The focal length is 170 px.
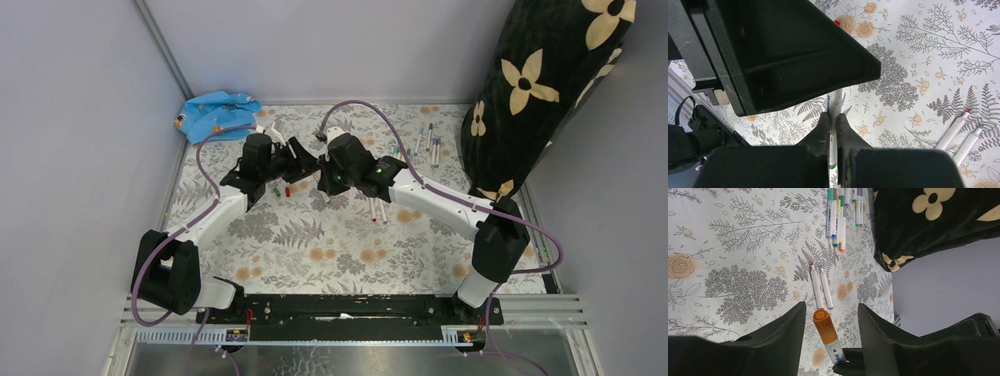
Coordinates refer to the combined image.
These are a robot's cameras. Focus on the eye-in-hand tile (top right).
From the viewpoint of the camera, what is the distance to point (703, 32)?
0.231ft

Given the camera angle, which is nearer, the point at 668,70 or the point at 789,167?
the point at 789,167

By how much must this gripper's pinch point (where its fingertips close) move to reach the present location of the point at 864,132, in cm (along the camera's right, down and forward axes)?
(5.5, 4.9, 16.4)

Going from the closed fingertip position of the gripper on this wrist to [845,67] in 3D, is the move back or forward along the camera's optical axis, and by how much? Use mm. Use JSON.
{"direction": "back", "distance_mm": 46}

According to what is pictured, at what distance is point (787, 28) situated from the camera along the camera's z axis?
0.277ft

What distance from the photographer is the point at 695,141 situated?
34.5cm

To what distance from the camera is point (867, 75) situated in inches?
4.32

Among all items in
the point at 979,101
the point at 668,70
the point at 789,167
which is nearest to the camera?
the point at 789,167

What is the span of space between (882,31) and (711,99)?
0.28 m

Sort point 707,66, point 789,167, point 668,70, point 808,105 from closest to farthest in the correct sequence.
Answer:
point 789,167, point 707,66, point 808,105, point 668,70

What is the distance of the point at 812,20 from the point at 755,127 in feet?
1.19

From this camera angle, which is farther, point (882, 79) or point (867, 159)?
point (882, 79)

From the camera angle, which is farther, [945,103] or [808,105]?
[808,105]

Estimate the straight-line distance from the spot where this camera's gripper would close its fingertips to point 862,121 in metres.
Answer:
0.17

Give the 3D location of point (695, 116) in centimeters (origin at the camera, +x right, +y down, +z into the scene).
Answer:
(-35.8, 5.2, 42.7)

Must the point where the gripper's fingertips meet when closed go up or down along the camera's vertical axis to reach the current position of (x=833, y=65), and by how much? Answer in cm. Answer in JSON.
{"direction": "up", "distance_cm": 3.6}

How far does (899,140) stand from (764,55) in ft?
0.90

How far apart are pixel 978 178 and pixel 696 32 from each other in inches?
14.90

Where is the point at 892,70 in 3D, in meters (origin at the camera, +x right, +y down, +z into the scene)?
(0.099, -0.045, 0.294)

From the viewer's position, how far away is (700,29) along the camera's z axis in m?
0.07

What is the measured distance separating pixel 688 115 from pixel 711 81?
0.49 meters

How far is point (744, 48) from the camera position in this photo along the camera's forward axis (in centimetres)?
8.0

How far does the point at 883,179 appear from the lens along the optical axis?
0.03m

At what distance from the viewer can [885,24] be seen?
0.29m

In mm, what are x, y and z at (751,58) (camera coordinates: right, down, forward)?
(-42, -19, 84)

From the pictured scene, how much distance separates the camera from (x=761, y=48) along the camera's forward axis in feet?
0.28
